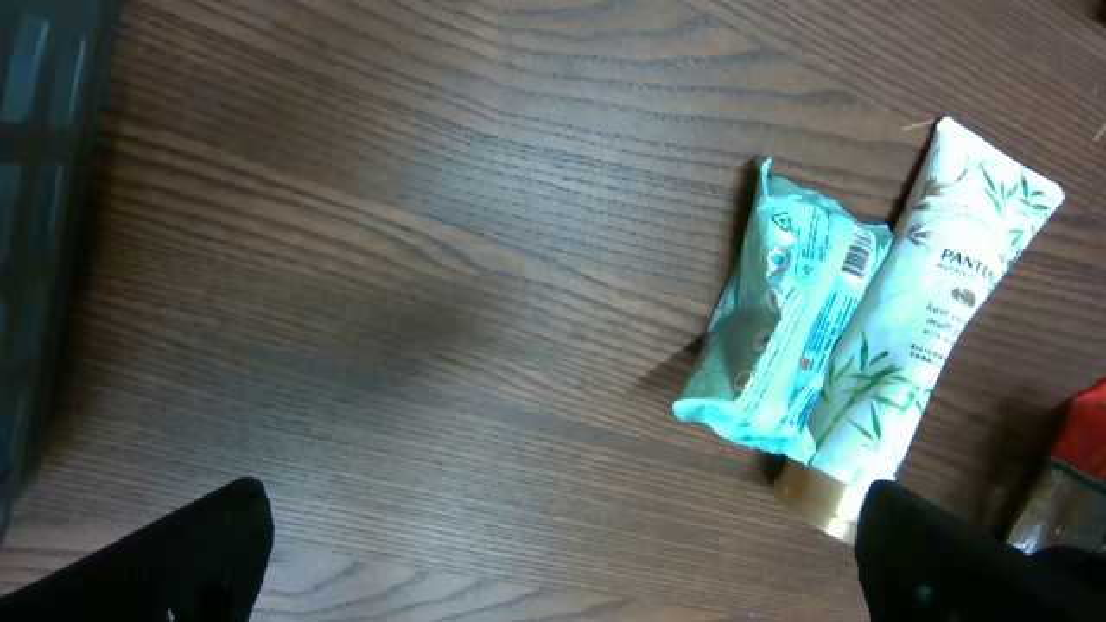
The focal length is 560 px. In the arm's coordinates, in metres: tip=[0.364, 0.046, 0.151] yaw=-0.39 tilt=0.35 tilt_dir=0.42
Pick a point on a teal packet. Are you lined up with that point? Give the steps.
Teal packet: at (813, 253)
Spot straight below the gripper: (466, 316)
Gap right in the picture ≈ 0.148 m
Gap up in the picture ≈ 0.029 m
Picture right, in the arm's axes = (cos(yaw), sin(yaw)) = (cos(-0.39), sin(-0.39)) = (0.925, -0.380)
Picture up, in the arm's axes = (-sin(yaw), cos(yaw)) = (0.380, 0.925)
Move = gap right × picture right + gap up × picture up = 0.148 × (0.925, -0.380) + 0.029 × (0.380, 0.925) = (0.148, -0.029) m
New position = tip + move = (0.364, 0.046) + (0.148, -0.029) = (0.512, 0.017) m
Length of the move = √(0.148² + (-0.029)²) = 0.151 m
Lined up (within 0.02 m)? 0.151 ≥ 0.02, so no
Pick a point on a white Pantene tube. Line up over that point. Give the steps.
White Pantene tube: at (980, 204)
Spot straight below the gripper: (466, 316)
Gap right in the picture ≈ 0.251 m
Gap up in the picture ≈ 0.050 m
Picture right, in the arm's axes = (cos(yaw), sin(yaw)) = (cos(-0.39), sin(-0.39)) = (0.925, -0.380)
Picture up, in the arm's axes = (-sin(yaw), cos(yaw)) = (0.380, 0.925)
Move = gap right × picture right + gap up × picture up = 0.251 × (0.925, -0.380) + 0.050 × (0.380, 0.925) = (0.251, -0.049) m
New position = tip + move = (0.364, 0.046) + (0.251, -0.049) = (0.615, -0.003) m
Length of the move = √(0.251² + (-0.049)²) = 0.256 m
Lined up already (within 0.02 m)? 0.256 ≥ 0.02, so no
